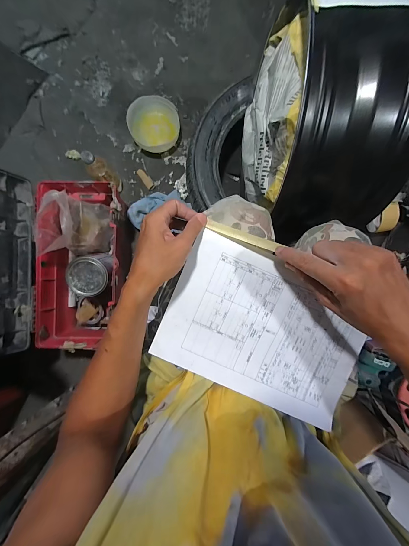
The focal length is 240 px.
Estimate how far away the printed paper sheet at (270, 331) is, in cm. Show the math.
Opposite edges: (175, 287), (354, 366)
Physical size ≈ 29.1 cm
Size in the image = sqrt((354 - 175)^2 + (366 - 287)^2) = 196 px
Distance from the camera = focal length * physical size / size in the image = 240 * 29.1 / 196 = 35.6 cm
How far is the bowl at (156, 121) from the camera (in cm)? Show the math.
Opposite edges: (153, 95), (153, 153)
Physical size ≈ 18.2 cm
Size in the image = 153 - 95 = 58 px
Distance from the camera = focal length * physical size / size in the image = 240 * 18.2 / 58 = 75.3 cm
